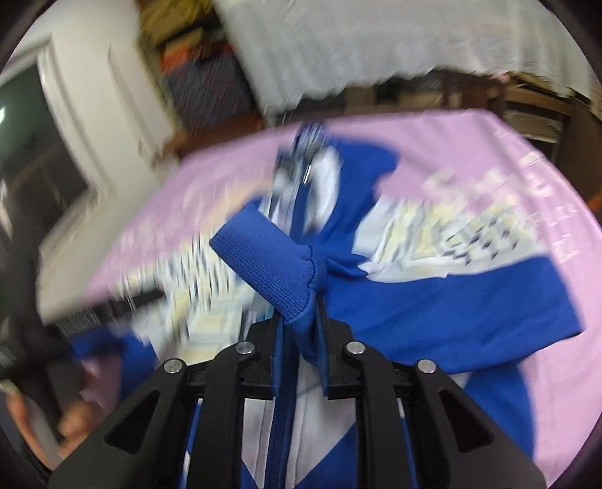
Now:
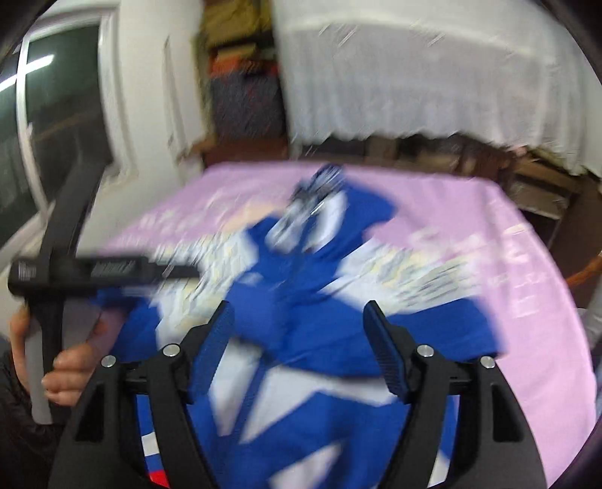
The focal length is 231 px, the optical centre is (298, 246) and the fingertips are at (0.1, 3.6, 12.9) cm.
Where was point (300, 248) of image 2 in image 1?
[300, 228]
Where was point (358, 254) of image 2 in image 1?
[372, 219]
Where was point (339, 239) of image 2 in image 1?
[344, 204]
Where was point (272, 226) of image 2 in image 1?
[256, 210]
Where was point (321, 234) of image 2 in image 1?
[322, 205]
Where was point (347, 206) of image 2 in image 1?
[341, 163]
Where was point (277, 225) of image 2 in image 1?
[262, 207]
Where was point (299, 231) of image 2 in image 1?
[291, 208]
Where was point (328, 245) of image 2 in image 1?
[333, 215]
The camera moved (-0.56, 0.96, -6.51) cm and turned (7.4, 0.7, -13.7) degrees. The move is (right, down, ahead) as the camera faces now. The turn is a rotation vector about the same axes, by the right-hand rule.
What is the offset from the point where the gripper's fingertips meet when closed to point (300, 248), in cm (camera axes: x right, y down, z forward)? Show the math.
Match in image 1: (300, 228)
Lens distortion: small
With the camera's turn undone = (300, 228) rotated by (-7.4, -0.7, 13.7) degrees = (298, 258)
Parallax in y = 258 - 248 = 10 px
Pixels from centre = 258 - 246 = 12 px
Depth = (focal length × move down - pixels from centre × move ahead) / parallax = (231 × 0.96 - 12 × (-6.51)) / 10 = (221.76 - (-78.12)) / 10 = 299.88 / 10 = 30.0 cm
Right of the camera = (x - centre x) × depth / focal length = (300 - 298) × 30.0 / 231 = 0.3 cm
Down from the camera = (y - centre y) × depth / focal length = (248 - 246) × 30.0 / 231 = 0.3 cm
Offset = (right, down, depth) - fingertips = (0.3, 0.3, 30.0) - (0.1, 3.6, 12.9) = (0.2, -3.3, 17.1) cm
Is that point where the fingertips would close? no
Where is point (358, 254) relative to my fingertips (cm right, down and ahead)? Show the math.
Match in image 1: (372, 219)
Lens distortion: small
With the camera's turn undone = (372, 219) rotated by (-7.4, -0.7, 13.7) degrees = (370, 267)
Parallax in y = 267 - 254 = 13 px
Pixels from centre = 267 - 246 = 21 px
Depth = (focal length × move down - pixels from centre × move ahead) / parallax = (231 × 0.96 - 21 × (-6.51)) / 13 = (221.76 - (-136.71)) / 13 = 358.47 / 13 = 27.6 cm
Right of the camera = (x - centre x) × depth / focal length = (358 - 298) × 27.6 / 231 = 7.2 cm
Down from the camera = (y - centre y) × depth / focal length = (254 - 246) × 27.6 / 231 = 1.0 cm
Offset = (right, down, depth) - fingertips = (7.2, 1.0, 27.6) - (0.1, 3.6, 12.9) = (7.1, -2.6, 14.7) cm
Is that point where the fingertips would close? no
